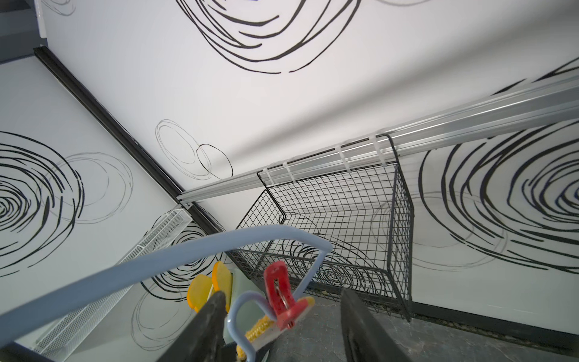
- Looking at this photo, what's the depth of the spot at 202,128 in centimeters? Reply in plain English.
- That's 47.0 centimeters.
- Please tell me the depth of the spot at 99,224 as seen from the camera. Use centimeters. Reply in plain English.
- About 59.7 centimeters from the camera.
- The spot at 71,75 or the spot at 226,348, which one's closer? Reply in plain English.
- That would be the spot at 226,348.
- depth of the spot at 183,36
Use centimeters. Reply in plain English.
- I'd say 33.2 centimeters.
